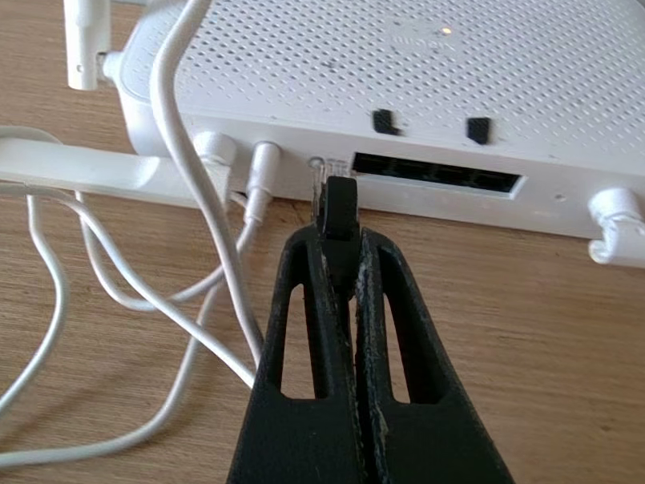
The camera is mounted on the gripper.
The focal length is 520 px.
the spot at pixel <619, 399> distance to camera ... 165 mm
the spot at pixel <457, 69> distance from viewpoint ... 195 mm
foreground pick, the spot at pixel <21, 42> vs the spot at pixel <222, 446> ... the spot at pixel <222, 446>
the spot at pixel <606, 409> distance from viewpoint ... 163 mm
the spot at pixel <21, 42> to the spot at pixel <457, 69> straight line ... 195 mm
the spot at pixel <44, 268> z distance from camera ... 166 mm
